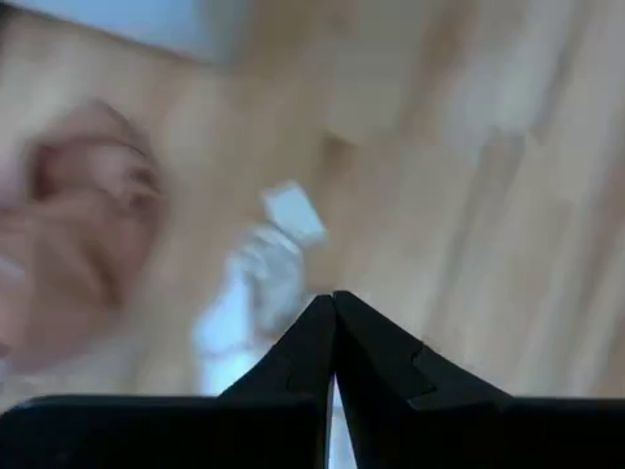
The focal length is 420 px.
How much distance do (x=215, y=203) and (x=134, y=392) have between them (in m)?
0.180

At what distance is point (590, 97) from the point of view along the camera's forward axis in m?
0.365

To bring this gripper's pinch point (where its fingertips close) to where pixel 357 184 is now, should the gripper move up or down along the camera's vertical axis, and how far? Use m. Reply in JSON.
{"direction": "up", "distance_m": 0.063}

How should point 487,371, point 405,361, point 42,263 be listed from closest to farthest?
point 405,361
point 42,263
point 487,371

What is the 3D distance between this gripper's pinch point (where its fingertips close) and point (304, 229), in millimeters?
256

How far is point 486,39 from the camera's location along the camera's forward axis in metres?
0.370

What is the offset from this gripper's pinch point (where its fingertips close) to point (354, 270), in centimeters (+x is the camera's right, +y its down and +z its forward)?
(2.9, 1.1, 25.2)

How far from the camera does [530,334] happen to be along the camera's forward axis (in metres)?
0.355

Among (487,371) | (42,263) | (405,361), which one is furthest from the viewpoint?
(487,371)

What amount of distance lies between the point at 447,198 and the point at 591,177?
0.122 m

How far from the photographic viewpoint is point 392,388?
2.42 inches

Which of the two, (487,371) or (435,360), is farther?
(487,371)

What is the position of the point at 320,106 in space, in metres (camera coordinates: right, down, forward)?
(0.007, -0.112, 0.370)

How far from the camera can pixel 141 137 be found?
0.373 m

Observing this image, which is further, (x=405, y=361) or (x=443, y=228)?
(x=443, y=228)

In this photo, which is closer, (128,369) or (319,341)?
(319,341)

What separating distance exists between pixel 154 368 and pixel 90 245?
120 millimetres

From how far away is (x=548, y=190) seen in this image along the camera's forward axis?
1.185 ft

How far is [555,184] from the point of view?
14.22 inches

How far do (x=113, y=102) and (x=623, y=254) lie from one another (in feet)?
1.509

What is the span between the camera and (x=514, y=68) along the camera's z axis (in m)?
0.368

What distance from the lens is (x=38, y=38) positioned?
381mm

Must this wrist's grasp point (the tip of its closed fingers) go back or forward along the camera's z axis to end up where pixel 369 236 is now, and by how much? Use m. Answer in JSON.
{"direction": "forward", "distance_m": 0.253}

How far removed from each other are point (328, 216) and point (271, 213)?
5.0 centimetres

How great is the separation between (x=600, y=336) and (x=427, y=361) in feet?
1.198

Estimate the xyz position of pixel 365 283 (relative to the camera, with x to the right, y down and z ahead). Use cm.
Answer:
(4.4, 4.2, 36.1)

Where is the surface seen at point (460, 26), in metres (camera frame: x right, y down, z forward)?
(0.129, -0.181, 0.371)
